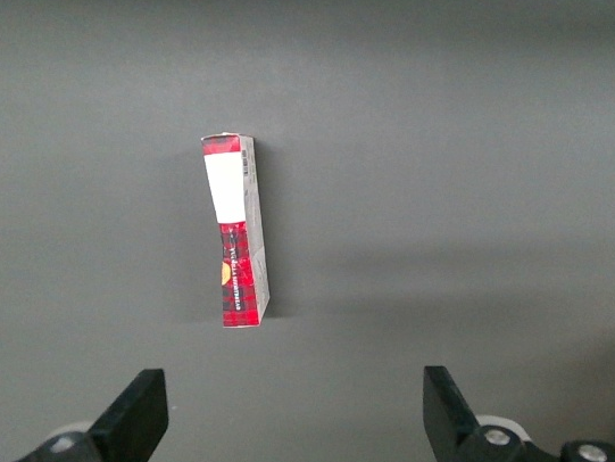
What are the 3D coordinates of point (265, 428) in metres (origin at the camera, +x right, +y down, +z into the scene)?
(-0.056, 0.263, 0.590)

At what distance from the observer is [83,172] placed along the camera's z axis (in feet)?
1.73

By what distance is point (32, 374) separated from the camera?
58.4 centimetres

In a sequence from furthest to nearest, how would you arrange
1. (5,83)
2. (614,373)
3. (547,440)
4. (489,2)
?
(547,440)
(614,373)
(5,83)
(489,2)

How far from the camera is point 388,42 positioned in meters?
0.48

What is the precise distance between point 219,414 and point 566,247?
1.607ft

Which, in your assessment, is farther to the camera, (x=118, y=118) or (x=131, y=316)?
(x=131, y=316)

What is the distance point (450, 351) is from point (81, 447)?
0.53 meters

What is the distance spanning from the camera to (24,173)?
52.9 cm

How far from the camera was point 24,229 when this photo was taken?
1.782 ft

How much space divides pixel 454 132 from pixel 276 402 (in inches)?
15.96

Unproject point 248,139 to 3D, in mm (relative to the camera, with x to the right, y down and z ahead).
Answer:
(-66, -102, 494)

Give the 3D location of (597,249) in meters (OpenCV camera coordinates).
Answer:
(0.354, 0.023, 0.522)

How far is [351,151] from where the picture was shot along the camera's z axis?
510mm

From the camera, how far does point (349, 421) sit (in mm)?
585

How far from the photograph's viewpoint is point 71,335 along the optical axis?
1.870 ft

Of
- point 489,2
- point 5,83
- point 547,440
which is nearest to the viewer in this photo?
point 489,2

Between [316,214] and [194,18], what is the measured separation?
0.26 metres

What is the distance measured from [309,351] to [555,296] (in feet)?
1.03

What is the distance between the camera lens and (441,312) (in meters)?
0.55

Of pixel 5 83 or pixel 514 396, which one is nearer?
pixel 5 83

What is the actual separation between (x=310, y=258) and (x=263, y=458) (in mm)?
289

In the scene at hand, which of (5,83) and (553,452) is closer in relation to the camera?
(5,83)
